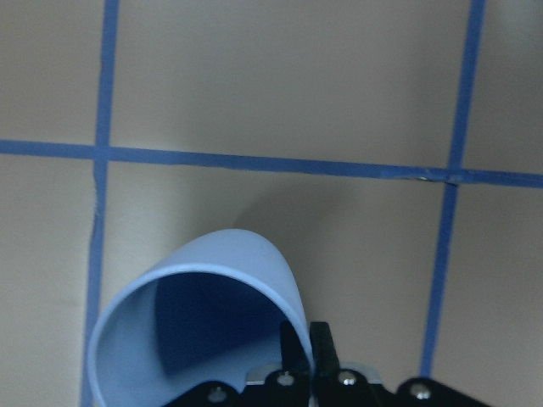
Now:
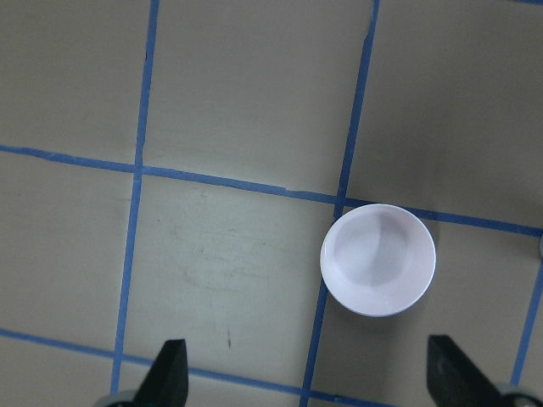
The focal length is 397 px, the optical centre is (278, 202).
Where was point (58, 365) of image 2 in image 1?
out of view
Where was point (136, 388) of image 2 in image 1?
out of view
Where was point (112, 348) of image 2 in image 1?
out of view
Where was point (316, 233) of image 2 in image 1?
out of view
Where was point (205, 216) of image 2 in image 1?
out of view
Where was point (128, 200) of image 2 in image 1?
out of view
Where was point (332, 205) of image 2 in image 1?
out of view
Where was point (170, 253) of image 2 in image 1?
out of view
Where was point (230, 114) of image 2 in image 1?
out of view
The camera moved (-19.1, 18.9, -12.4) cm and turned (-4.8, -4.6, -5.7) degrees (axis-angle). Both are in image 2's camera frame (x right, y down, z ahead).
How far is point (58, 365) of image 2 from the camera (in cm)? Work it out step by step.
In image 1: out of view, so can't triangulate
Depth: about 50.4 cm
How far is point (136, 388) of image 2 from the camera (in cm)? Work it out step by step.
In image 1: out of view, so can't triangulate
Depth: about 50.0 cm
